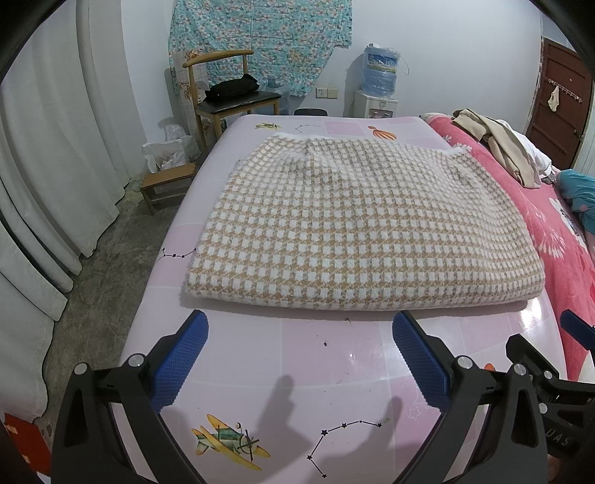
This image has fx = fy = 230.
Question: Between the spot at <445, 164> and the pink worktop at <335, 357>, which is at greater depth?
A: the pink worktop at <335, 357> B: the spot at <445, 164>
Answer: B: the spot at <445, 164>

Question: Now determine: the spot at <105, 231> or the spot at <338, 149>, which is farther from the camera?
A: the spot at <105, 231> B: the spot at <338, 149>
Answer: A: the spot at <105, 231>

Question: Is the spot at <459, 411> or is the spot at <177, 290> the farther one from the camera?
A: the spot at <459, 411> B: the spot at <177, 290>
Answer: B: the spot at <177, 290>

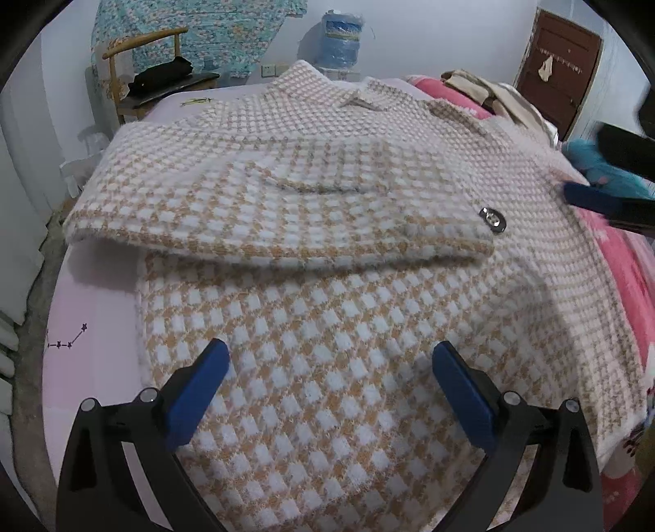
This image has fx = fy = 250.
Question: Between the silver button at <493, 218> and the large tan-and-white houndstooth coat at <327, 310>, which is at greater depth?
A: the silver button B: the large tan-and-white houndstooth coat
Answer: A: the silver button

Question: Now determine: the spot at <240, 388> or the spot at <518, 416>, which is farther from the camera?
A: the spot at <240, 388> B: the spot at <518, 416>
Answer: A: the spot at <240, 388>

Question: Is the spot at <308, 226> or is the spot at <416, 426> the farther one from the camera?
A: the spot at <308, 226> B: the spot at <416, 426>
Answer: A: the spot at <308, 226>

